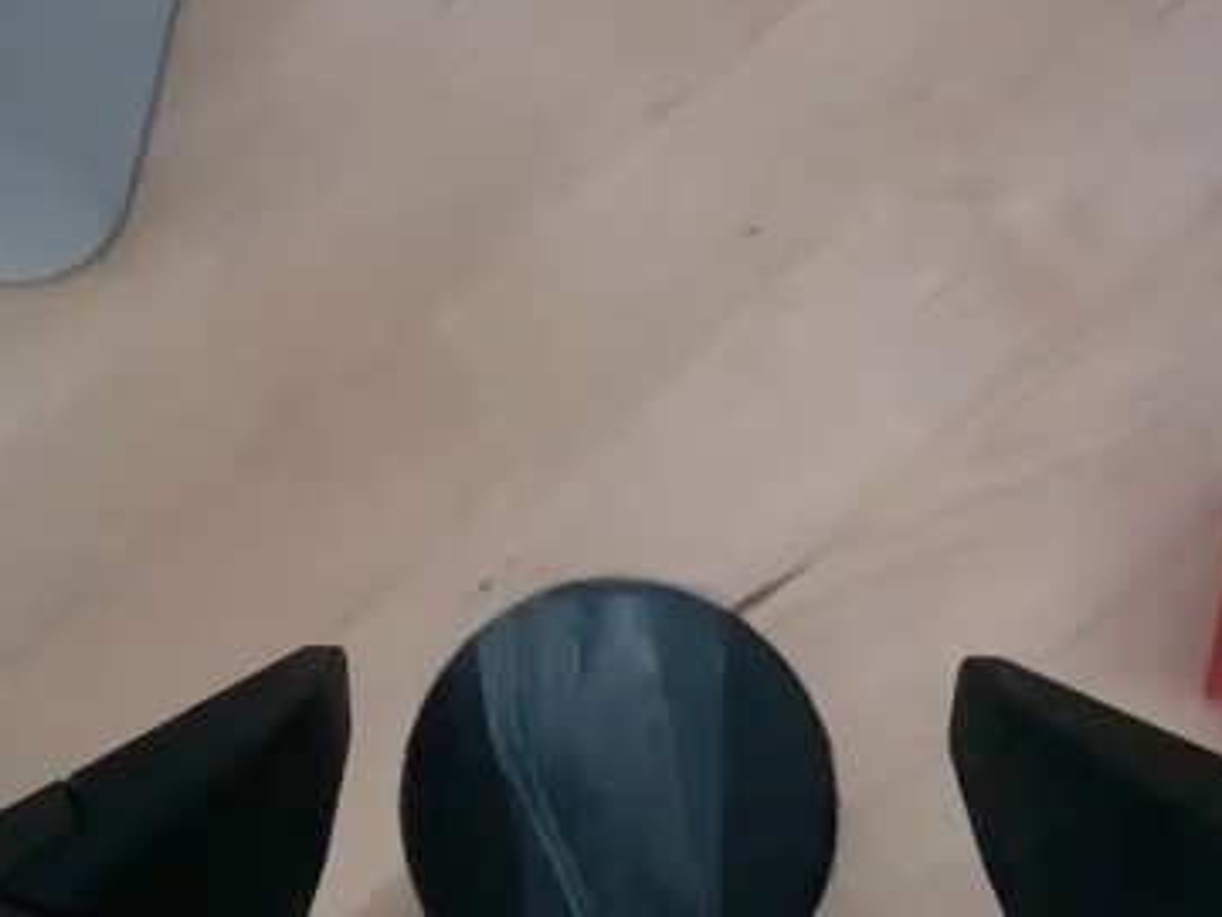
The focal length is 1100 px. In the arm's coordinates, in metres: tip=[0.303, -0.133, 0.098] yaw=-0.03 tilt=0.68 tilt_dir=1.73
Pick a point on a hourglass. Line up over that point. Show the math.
Hourglass: pixel (616, 799)
Spot straight below the gripper: (648, 706)
Error right in the image ≈ -0.004 m
Error up in the image ≈ -0.010 m
Image right, in the arm's axes = (cos(yaw), sin(yaw)) = (cos(-0.03), sin(-0.03)) = (1.000, -0.030)
Image up, in the arm's axes = (-sin(yaw), cos(yaw)) = (0.030, 1.000)
Move = error right × image right + error up × image up = -0.004 × (1.000, -0.030) + (-0.010) × (0.030, 1.000) = (-0.004, -0.010) m
New position = tip + move = (0.303, -0.133) + (-0.004, -0.010) = (0.299, -0.143) m
Length of the move = √((-0.004)² + (-0.010)²) = 0.011 m
Lined up before the move (within 0.02 m)? 0.011 < 0.02, so yes
